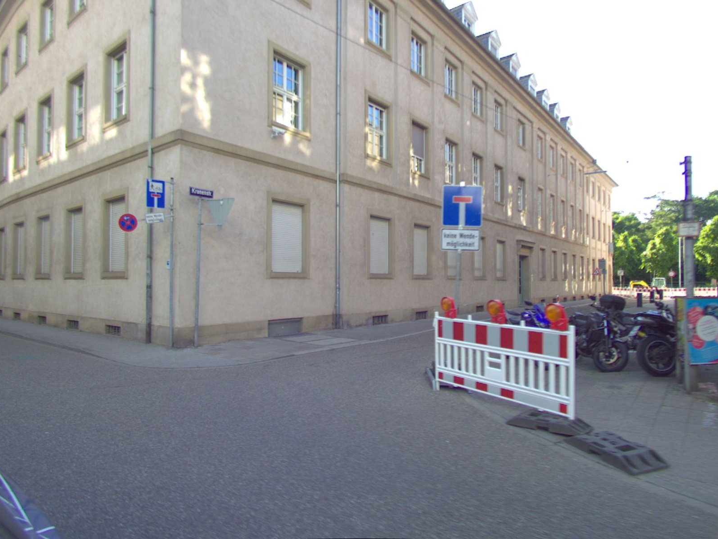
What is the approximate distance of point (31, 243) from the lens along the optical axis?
17142mm

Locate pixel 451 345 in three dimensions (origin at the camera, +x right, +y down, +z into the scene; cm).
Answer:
(243, 192, 1172)

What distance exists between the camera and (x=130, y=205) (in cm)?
1206

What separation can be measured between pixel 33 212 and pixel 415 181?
48.3 ft

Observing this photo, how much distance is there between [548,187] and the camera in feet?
107

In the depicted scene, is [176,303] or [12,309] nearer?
[176,303]

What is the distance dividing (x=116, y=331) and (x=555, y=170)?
1273 inches

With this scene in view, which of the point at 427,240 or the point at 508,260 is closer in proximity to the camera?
the point at 427,240

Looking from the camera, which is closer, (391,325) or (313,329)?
(313,329)

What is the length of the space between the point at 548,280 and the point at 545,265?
3.73ft

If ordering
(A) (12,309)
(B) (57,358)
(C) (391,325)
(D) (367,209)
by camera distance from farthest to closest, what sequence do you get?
(A) (12,309) > (C) (391,325) > (D) (367,209) > (B) (57,358)

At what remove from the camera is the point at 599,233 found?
1889 inches

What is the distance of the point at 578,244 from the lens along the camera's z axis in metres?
38.9

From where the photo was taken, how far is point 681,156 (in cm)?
616

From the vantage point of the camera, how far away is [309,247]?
13750mm

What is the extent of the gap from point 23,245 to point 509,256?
23.5m

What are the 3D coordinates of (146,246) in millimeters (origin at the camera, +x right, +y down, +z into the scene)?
(-5328, -563, 11326)

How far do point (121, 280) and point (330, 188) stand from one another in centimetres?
662

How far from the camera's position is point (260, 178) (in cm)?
1239

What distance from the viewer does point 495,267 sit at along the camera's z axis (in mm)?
24556

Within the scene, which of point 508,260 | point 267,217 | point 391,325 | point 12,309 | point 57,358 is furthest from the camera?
point 508,260

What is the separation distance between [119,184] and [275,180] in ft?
14.1

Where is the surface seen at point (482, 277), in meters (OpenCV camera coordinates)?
(6.55, 0.41, 23.59)
